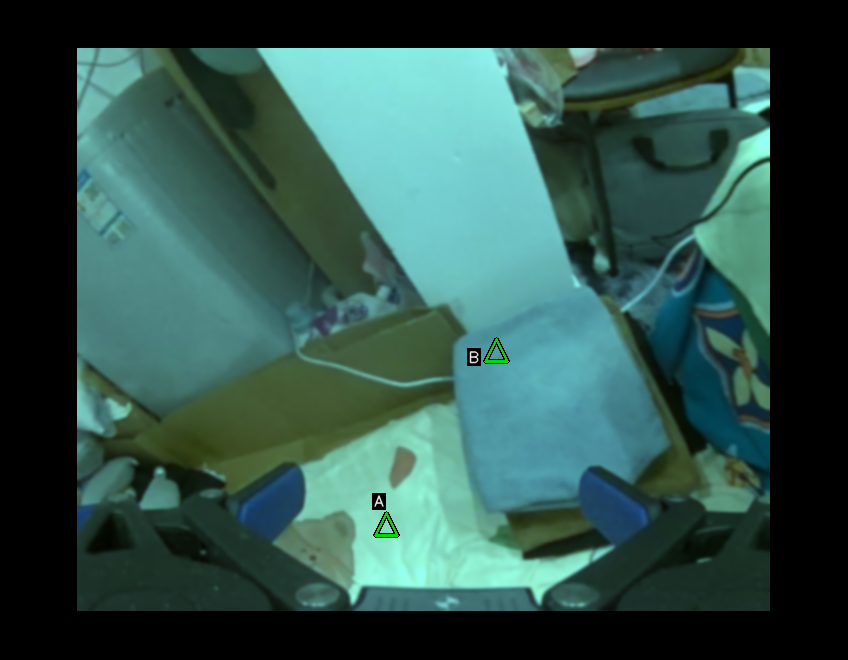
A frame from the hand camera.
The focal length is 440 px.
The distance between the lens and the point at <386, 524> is 71 cm.
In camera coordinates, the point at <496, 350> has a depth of 64 cm.
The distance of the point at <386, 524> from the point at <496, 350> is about 36 cm.
